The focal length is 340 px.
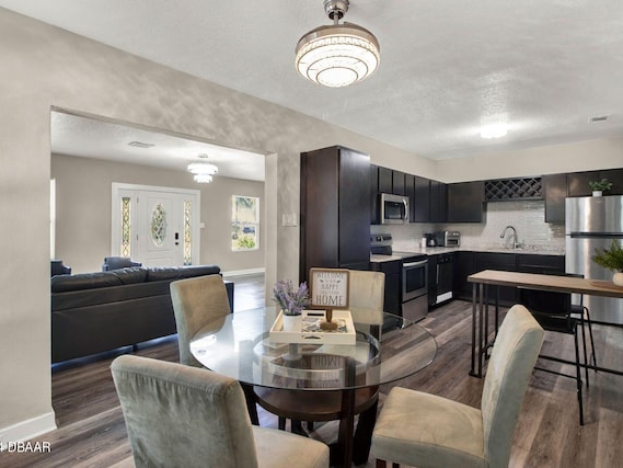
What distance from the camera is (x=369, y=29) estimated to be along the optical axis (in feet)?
7.15

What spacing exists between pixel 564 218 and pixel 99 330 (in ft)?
19.8

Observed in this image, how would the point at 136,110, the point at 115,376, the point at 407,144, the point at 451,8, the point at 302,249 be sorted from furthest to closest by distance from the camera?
the point at 407,144
the point at 302,249
the point at 136,110
the point at 451,8
the point at 115,376

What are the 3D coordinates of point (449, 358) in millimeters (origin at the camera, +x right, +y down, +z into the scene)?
(1343, 1213, 3321)

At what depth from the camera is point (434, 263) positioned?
511 cm

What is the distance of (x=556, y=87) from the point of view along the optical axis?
3051 millimetres

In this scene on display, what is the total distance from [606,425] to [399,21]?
289 cm

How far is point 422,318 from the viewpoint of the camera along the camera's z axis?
4.72 metres

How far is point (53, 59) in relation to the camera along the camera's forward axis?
2.20m

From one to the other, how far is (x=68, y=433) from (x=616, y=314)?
572 cm

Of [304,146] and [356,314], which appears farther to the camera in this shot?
[304,146]

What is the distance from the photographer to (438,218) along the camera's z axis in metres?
6.10

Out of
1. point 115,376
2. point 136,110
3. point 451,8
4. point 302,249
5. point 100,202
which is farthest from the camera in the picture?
point 100,202

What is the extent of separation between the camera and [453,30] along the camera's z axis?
2.19 metres

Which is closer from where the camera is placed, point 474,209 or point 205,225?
point 474,209

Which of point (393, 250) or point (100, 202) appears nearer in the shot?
point (393, 250)

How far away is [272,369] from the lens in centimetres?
148

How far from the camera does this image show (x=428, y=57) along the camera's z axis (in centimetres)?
255

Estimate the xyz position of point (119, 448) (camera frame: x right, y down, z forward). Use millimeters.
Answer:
(-1115, 1250, 2007)

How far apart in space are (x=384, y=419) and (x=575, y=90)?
11.1ft

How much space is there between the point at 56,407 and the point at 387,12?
3.43m

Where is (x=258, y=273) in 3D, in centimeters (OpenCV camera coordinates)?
(-142, 107, 929)

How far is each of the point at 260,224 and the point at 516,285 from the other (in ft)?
24.8
